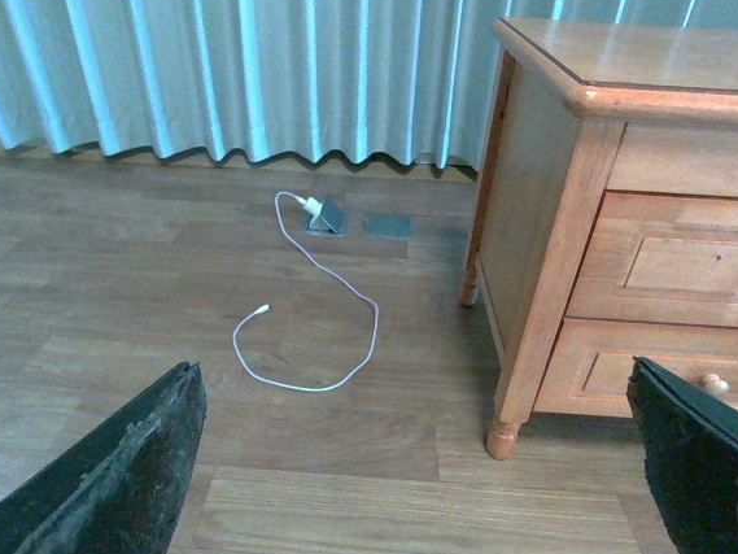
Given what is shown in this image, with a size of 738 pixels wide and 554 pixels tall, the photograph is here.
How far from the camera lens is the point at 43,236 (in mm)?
1167

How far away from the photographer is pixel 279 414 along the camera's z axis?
2.551 feet

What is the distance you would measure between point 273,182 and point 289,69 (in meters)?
0.312

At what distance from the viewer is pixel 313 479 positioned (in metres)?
0.687

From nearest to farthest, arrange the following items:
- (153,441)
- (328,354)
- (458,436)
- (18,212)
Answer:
(153,441)
(458,436)
(328,354)
(18,212)

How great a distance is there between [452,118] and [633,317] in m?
1.051

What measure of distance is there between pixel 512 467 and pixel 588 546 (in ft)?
0.420

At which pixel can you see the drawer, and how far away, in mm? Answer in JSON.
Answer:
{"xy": [695, 266], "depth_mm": 516}

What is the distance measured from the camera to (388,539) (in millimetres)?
621

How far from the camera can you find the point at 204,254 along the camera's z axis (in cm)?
113.4

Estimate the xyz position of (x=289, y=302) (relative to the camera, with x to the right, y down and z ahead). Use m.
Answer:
(-0.155, 0.051, 1.009)

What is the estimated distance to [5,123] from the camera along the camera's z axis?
149.7cm

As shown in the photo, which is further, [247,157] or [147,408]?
[247,157]

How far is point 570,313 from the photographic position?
0.553 m

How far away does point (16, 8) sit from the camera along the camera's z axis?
1304 millimetres

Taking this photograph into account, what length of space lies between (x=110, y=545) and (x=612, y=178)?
48.6cm

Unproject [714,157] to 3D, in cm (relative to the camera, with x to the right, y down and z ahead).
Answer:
(29.9, -10.4, 45.2)

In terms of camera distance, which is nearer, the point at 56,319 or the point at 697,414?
the point at 697,414
